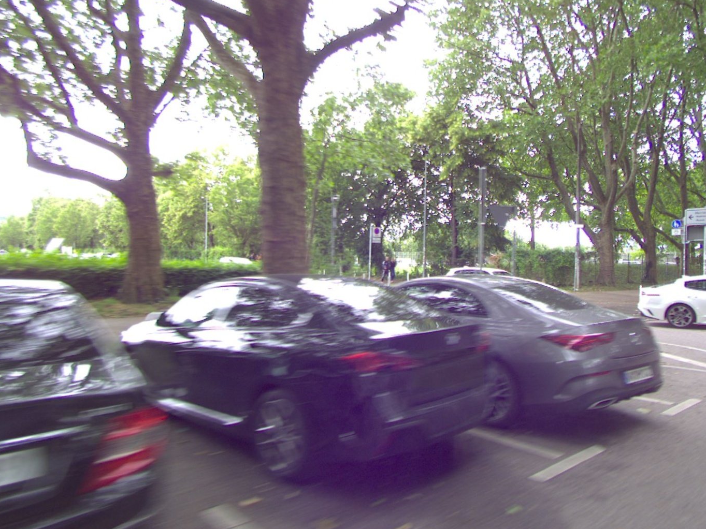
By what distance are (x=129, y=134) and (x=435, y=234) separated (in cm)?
2698

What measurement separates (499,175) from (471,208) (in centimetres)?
631

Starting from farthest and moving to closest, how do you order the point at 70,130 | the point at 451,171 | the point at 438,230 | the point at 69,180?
the point at 438,230, the point at 451,171, the point at 69,180, the point at 70,130

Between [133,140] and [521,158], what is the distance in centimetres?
2866

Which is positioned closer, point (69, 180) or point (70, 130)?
point (70, 130)

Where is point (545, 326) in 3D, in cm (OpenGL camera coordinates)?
(174, -54, -463)

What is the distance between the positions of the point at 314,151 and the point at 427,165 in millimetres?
18019

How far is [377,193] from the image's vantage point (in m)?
34.6

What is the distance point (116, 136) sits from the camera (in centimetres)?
1654

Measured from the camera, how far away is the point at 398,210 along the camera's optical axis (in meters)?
38.2

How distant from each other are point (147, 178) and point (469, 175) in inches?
900

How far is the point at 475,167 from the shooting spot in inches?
1282

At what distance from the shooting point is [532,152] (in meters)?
32.3

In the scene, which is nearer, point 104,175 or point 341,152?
point 104,175

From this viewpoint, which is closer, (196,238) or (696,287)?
(696,287)

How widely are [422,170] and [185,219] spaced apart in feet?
119

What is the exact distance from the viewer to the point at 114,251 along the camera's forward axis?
15494mm

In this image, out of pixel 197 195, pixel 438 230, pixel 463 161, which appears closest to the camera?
pixel 463 161

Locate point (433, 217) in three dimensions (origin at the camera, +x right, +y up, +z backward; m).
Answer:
(5.51, 3.13, -34.95)

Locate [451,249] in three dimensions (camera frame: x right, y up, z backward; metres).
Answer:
(6.68, 0.98, -34.40)

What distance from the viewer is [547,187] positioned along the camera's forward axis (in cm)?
3546

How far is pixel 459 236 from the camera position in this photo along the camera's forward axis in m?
33.2

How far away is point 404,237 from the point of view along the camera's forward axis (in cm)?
3760
